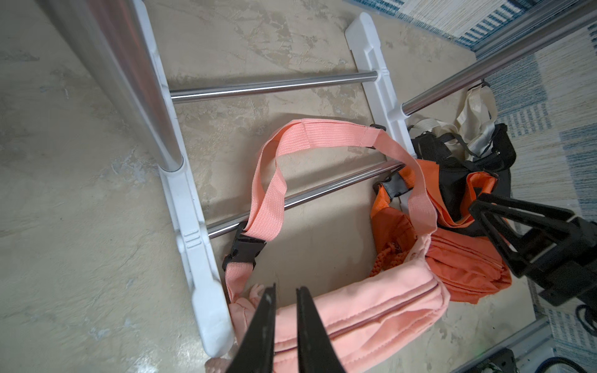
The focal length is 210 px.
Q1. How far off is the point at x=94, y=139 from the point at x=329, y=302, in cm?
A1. Around 31.2 centimetres.

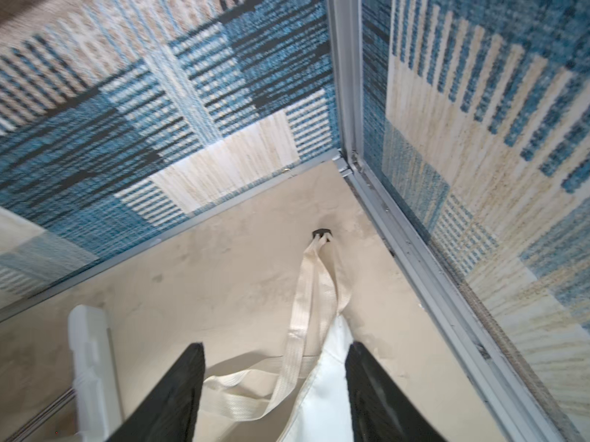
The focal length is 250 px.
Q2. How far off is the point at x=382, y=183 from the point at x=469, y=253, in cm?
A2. Around 19.4 centimetres.

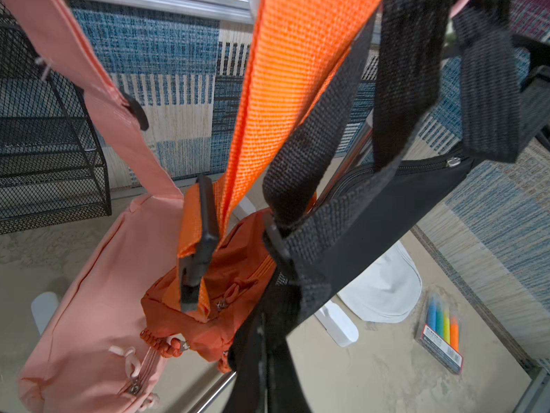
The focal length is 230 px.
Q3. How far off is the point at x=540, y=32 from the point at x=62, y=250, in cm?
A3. Around 101.8 centimetres.

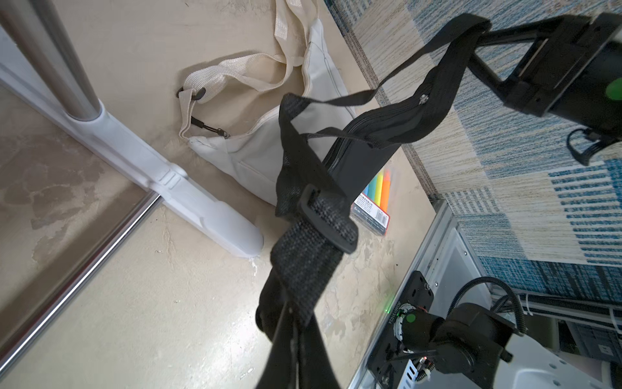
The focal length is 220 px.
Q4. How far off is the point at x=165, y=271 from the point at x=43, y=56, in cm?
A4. Around 19.0 centimetres.

